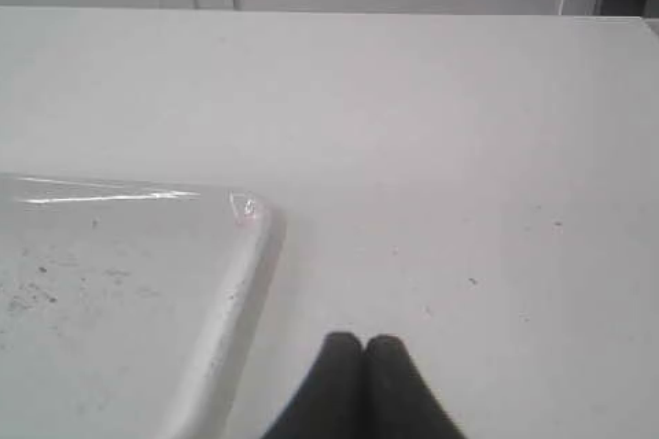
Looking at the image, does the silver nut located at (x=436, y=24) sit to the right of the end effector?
I can't tell, because I don't see any silver nut.

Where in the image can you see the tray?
(x=221, y=317)

